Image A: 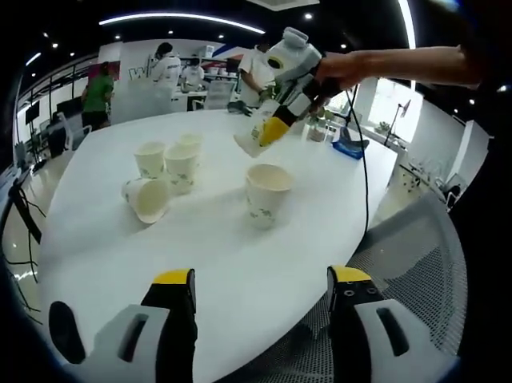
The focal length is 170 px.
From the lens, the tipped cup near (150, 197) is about 0.237 metres away.
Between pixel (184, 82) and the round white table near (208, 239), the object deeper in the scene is pixel (184, 82).
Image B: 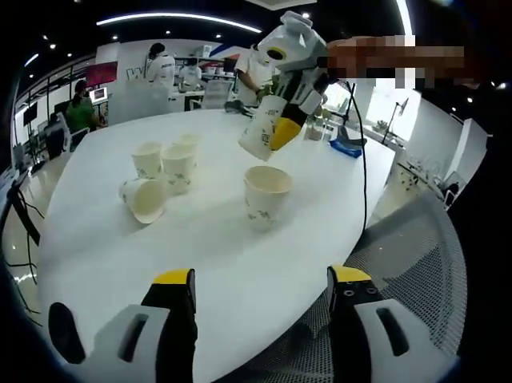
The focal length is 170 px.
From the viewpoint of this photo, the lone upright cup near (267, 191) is 0.235 metres away.
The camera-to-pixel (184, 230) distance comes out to 0.247 metres.
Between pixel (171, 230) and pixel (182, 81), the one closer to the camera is pixel (171, 230).
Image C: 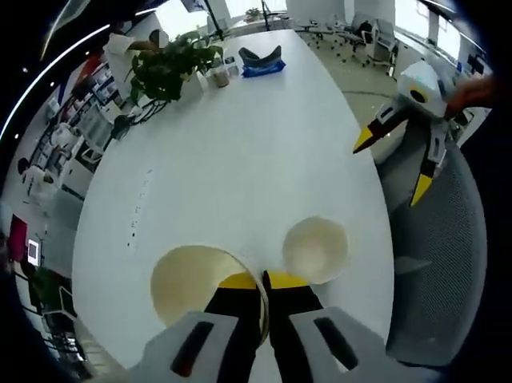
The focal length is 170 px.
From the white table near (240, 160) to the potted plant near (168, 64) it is 0.440 metres.
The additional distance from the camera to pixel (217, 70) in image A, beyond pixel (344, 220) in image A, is 3.968 metres.
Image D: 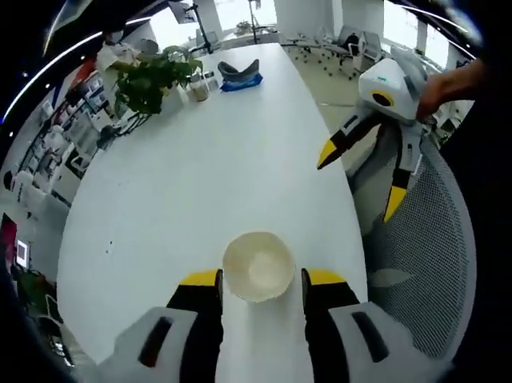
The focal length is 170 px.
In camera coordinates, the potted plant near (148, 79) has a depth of 0.390 metres.
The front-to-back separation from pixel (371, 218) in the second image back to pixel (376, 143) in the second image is 1.007 metres.
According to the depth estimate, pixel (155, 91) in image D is 0.464 metres from the camera.
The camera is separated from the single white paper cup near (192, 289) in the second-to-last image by 0.122 metres.
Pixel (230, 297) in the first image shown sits 0.177 metres from the camera.
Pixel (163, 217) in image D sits 0.336 metres from the camera.
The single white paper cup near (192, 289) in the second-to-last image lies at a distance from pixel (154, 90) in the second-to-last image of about 0.685 metres.
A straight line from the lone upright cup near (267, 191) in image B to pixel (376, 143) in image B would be 1.682 metres long.
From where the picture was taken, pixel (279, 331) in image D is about 0.196 metres away.
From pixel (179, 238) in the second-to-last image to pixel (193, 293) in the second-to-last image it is 0.233 metres.
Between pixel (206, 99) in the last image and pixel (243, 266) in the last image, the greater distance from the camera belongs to pixel (206, 99) in the last image.
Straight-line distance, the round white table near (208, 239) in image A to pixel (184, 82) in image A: 4.288 metres.
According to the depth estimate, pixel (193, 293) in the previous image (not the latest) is 0.121 metres from the camera.
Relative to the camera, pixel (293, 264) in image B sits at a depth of 0.232 metres.
